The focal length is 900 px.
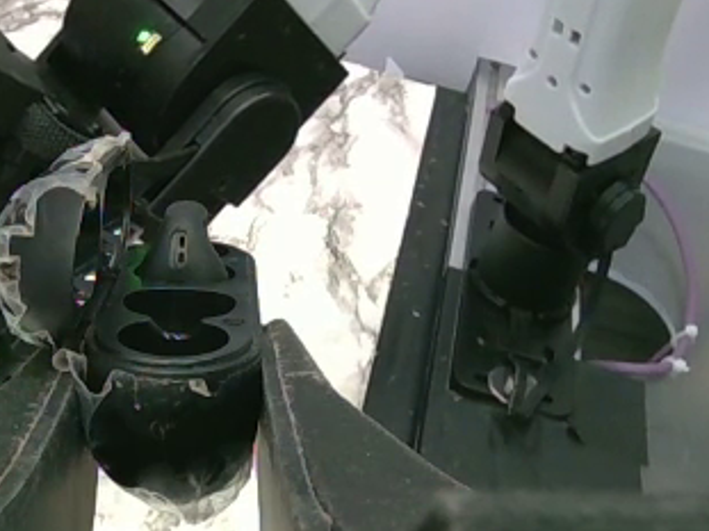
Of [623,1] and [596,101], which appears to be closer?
[623,1]

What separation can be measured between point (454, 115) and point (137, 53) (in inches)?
21.05

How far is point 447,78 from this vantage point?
846 mm

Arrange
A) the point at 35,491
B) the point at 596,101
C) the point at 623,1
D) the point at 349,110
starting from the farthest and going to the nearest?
the point at 349,110
the point at 596,101
the point at 623,1
the point at 35,491

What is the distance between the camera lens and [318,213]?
62.4 cm

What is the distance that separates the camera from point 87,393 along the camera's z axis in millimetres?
107

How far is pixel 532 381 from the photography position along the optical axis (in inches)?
21.28

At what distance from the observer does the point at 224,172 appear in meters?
0.264

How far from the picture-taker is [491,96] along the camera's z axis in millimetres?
801

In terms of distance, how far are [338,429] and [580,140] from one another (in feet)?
1.318

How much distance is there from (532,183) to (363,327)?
0.131m

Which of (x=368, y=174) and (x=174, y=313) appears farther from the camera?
(x=368, y=174)

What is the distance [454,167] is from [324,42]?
0.435m

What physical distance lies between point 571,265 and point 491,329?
0.060 m

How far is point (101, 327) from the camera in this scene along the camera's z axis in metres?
0.118

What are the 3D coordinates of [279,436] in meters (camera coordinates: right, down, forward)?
(-0.008, 0.018, 0.095)

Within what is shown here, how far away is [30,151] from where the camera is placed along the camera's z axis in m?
0.237

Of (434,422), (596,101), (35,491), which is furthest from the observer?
(434,422)

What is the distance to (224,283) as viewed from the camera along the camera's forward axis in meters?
0.138

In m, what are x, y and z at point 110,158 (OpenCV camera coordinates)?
(-0.038, -0.017, 0.134)

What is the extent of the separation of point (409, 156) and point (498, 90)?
15.3cm

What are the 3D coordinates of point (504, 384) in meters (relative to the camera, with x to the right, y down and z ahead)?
(0.085, 0.068, 0.537)

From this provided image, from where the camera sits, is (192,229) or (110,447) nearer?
(110,447)
